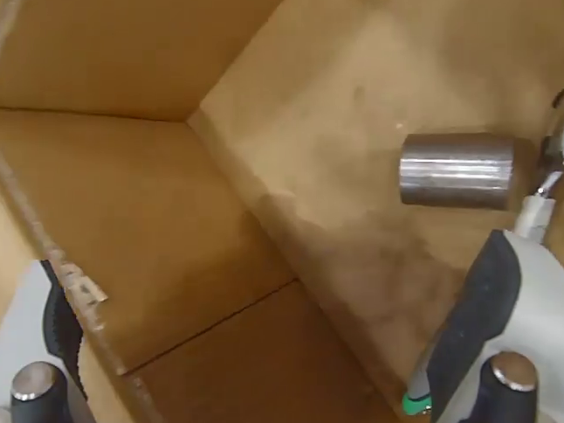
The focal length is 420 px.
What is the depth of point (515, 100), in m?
0.217
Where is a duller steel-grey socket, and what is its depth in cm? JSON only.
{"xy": [459, 168], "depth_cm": 20.9}
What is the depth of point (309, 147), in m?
0.276
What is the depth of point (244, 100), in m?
0.293
